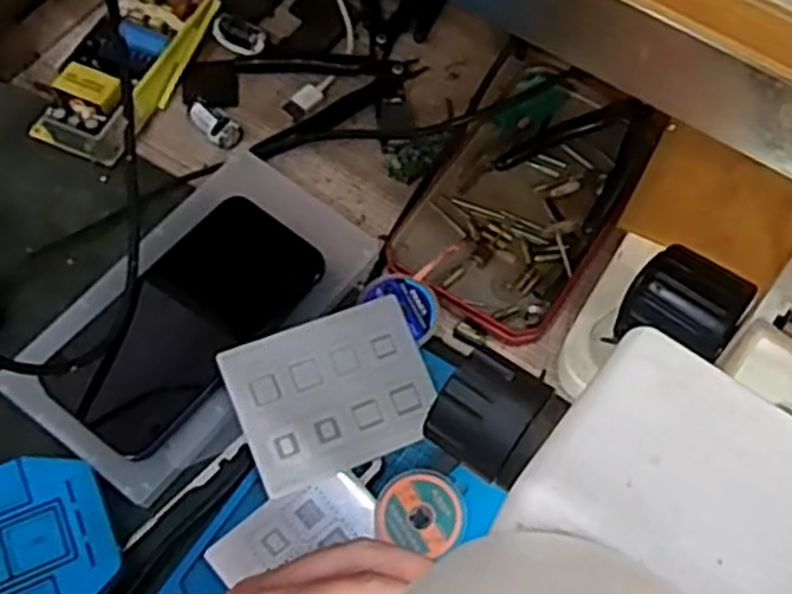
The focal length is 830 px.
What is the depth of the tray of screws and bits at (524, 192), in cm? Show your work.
Endpoints: (597, 77), (454, 314)
True span: about 16.8 cm
Span in pixels = sqrt((597 - 454)^2 + (314 - 77)^2) = 277 px
Distance from the camera = focal length * true span / span in pixels = 830 * 16.8 / 277 = 50.3 cm
